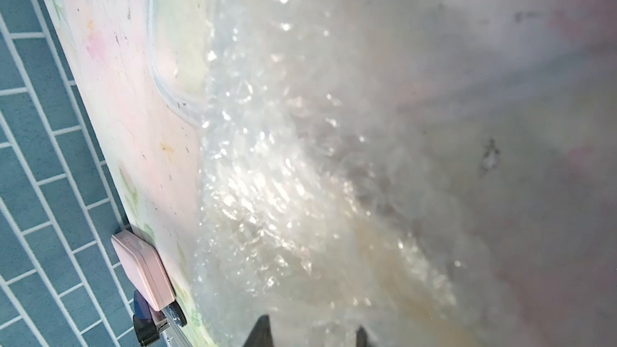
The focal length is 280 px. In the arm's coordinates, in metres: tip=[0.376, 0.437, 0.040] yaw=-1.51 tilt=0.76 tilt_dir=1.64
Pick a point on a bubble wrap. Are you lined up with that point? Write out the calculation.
Bubble wrap: pixel (368, 198)
Where the gripper would land if it went straight down: (358, 279)
Error right in the picture ≈ 0.002 m
Error up in the picture ≈ 0.039 m
Picture right, in the arm's axes = (cos(yaw), sin(yaw)) = (cos(-1.51), sin(-1.51)) = (0.061, -0.998)
Picture up, in the arm's axes = (-sin(yaw), cos(yaw)) = (0.998, 0.061)
Move = error right × picture right + error up × picture up = 0.002 × (0.061, -0.998) + 0.039 × (0.998, 0.061) = (0.039, 0.000) m
Goal = tip + move = (0.376, 0.437) + (0.039, 0.000) = (0.415, 0.437) m
Distance to move = √(0.039² + 0.000²) = 0.039 m
Lined up (within 0.02 m)? 0.039 ≥ 0.02, so no
